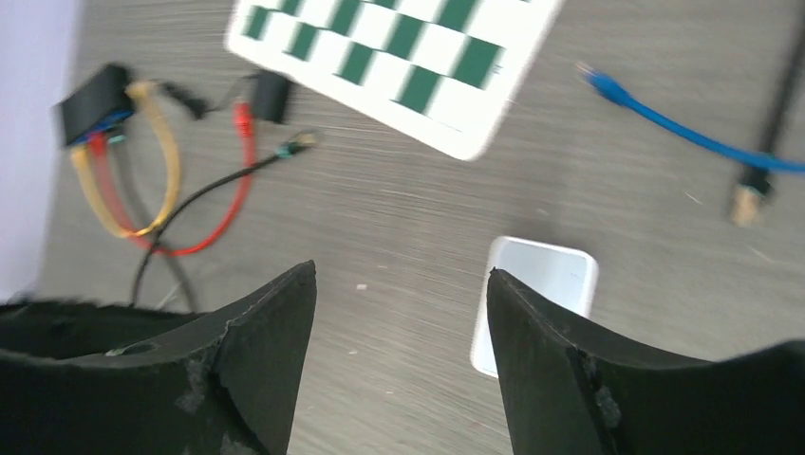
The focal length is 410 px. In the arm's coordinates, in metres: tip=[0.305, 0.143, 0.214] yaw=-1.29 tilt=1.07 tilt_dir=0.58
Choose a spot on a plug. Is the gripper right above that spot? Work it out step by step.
Plug: at (272, 87)
Where the gripper would land: (515, 275)
Error right in the picture ≈ -0.223 m
Error up in the picture ≈ 0.182 m
Picture right, in the arm's axes = (cos(yaw), sin(yaw)) = (cos(-1.29), sin(-1.29)) = (0.277, -0.961)
Picture up, in the arm's axes = (-sin(yaw), cos(yaw)) = (0.961, 0.277)
Move = error right × picture right + error up × picture up = -0.223 × (0.277, -0.961) + 0.182 × (0.961, 0.277) = (0.113, 0.265) m
Goal = tip + move = (0.305, 0.143) + (0.113, 0.265) = (0.418, 0.408) m
Length of the move = √(0.113² + 0.265²) = 0.288 m
Lined up (within 0.02 m)? 0.288 ≥ 0.02, so no
